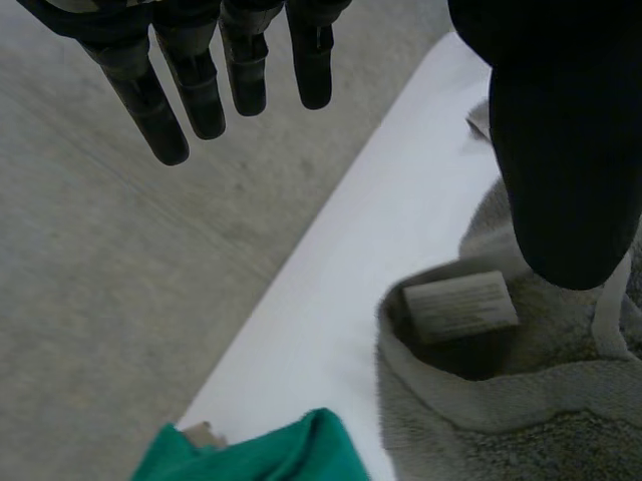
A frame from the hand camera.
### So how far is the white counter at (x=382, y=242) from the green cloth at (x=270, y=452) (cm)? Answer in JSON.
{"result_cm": 25.1}

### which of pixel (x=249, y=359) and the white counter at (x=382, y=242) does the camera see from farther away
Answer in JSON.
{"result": "pixel (x=249, y=359)"}

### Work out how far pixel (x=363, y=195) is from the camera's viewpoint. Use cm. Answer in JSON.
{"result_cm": 61.5}

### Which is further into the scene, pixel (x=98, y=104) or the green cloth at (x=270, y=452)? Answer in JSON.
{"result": "pixel (x=98, y=104)"}

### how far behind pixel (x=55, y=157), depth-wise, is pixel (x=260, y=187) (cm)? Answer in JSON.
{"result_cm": 13.3}

